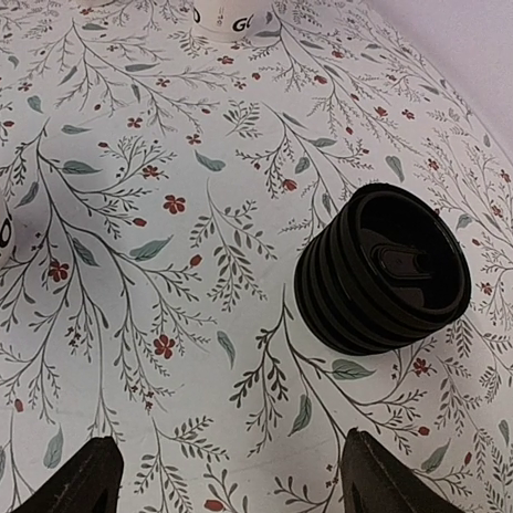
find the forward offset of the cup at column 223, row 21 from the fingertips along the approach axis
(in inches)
About 14.3 inches

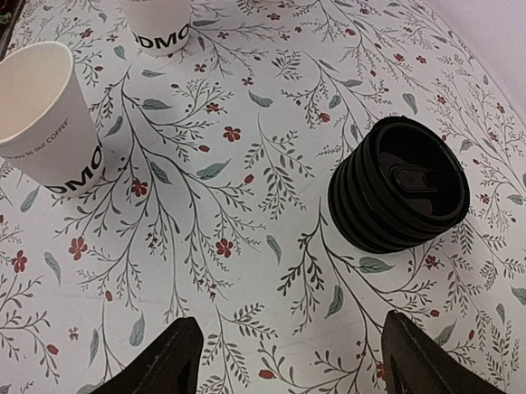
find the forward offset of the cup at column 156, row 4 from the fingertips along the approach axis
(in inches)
About 9.1 inches

